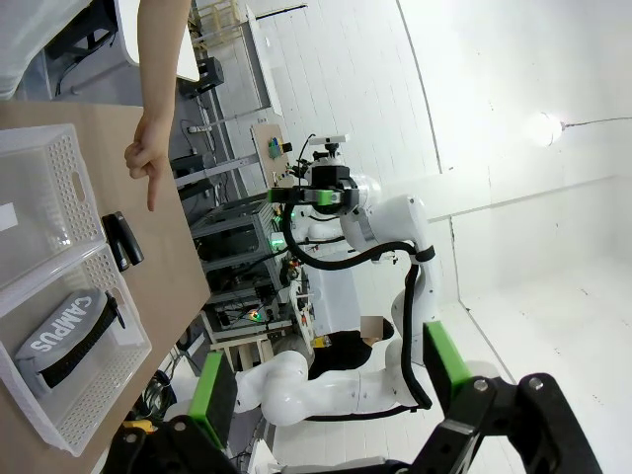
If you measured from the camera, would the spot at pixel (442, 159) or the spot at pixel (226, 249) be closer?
spot at pixel (226, 249)
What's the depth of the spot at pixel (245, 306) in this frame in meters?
3.0
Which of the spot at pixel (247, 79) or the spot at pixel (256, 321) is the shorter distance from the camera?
spot at pixel (256, 321)
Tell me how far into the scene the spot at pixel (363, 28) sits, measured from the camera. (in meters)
3.2
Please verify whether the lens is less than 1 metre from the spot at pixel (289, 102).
no
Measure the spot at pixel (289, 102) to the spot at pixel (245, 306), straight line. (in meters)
2.1
